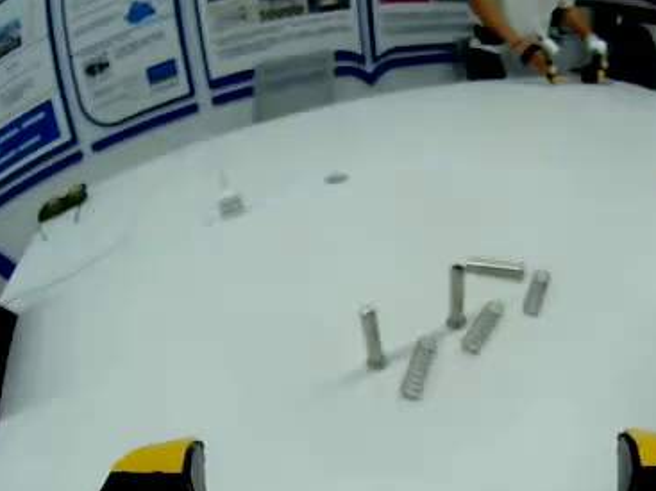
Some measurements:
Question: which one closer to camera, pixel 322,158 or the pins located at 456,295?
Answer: The pins located at 456,295.

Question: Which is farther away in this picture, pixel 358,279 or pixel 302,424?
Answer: Pixel 358,279.

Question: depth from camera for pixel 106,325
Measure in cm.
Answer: Roughly 39.5 centimeters.

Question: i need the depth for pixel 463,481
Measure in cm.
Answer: Roughly 18.7 centimeters.

